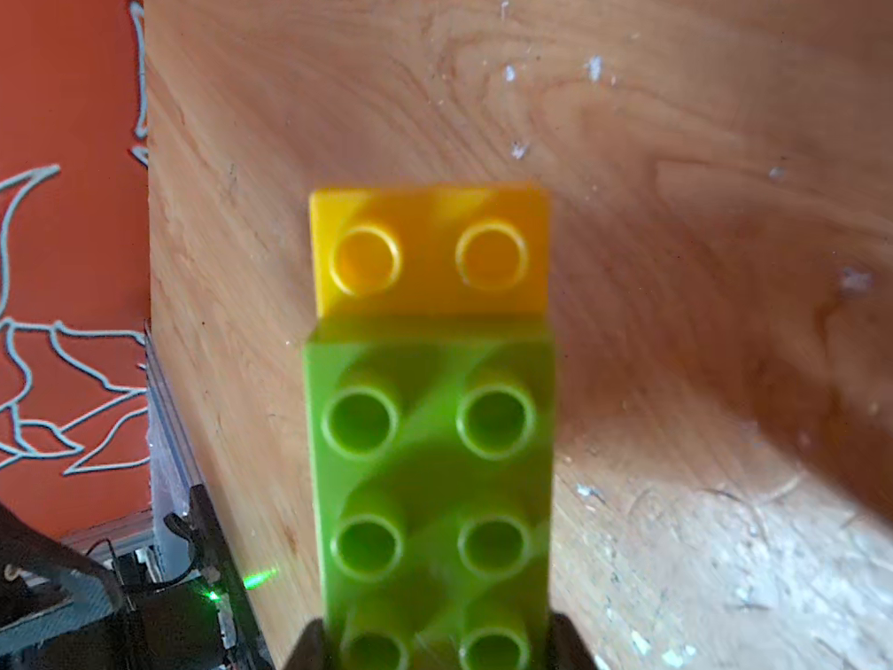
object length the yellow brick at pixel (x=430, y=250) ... 3.0cm.
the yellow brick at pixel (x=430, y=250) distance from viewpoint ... 7.7cm.
